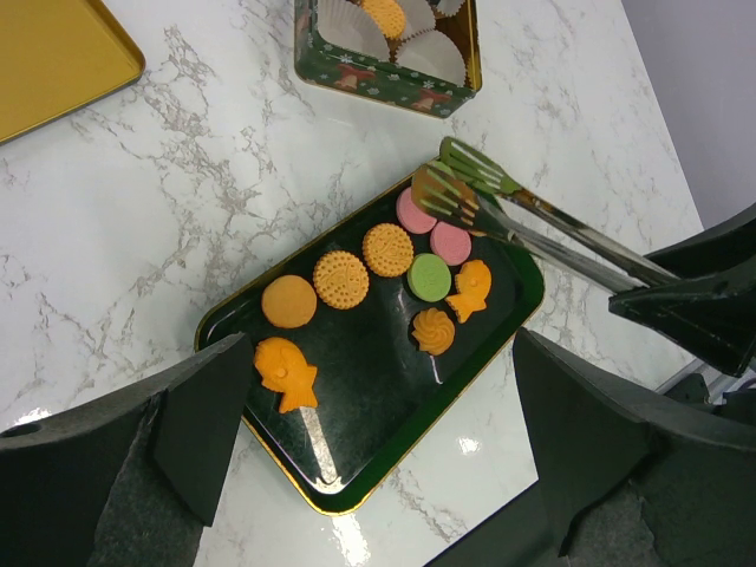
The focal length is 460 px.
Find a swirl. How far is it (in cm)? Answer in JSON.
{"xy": [434, 327], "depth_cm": 41.1}
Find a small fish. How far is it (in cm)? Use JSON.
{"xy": [281, 365], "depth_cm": 33.7}
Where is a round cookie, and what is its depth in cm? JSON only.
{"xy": [289, 300], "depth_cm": 35.6}
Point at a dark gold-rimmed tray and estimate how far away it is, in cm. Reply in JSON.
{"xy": [382, 392], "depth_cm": 39.0}
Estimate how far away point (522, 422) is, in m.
0.46
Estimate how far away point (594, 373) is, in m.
0.10
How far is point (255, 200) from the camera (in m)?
0.37
